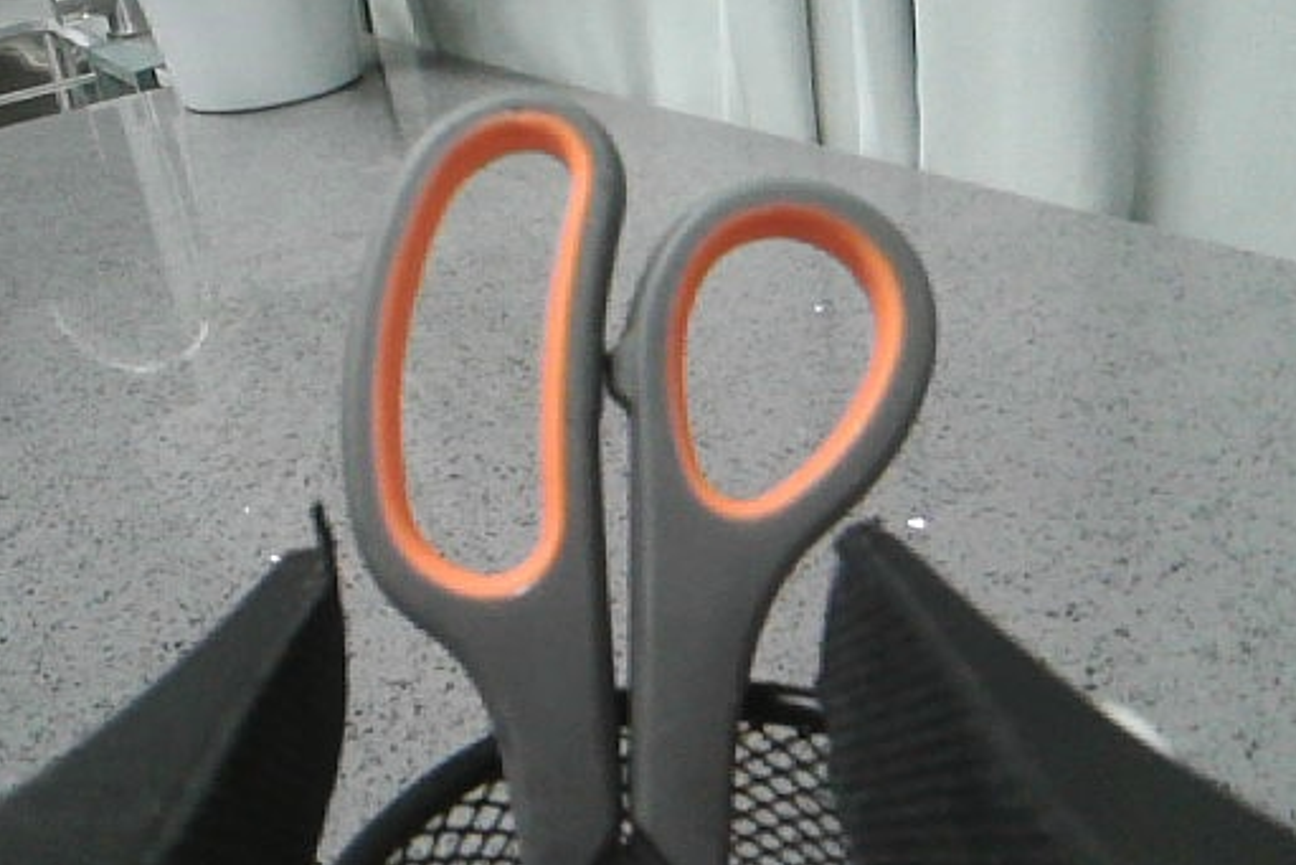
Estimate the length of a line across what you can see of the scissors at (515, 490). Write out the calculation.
Real size ≈ 3.9 cm
Edge pixels: (344, 424), (775, 590)
Size in the image = √((775 − 344)² + (590 − 424)²) = 462 px
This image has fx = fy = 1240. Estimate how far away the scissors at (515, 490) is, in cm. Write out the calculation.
Depth = focal length × real size / size in the image = 1240 × 3.9 / 462 = 10.5 cm
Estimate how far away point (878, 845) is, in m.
0.101
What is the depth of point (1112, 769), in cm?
7.5
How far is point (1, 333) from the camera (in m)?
0.584
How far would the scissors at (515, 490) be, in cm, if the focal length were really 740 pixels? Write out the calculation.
Depth = focal length × real size / size in the image = 740 × 3.9 / 462 = 6.2 cm
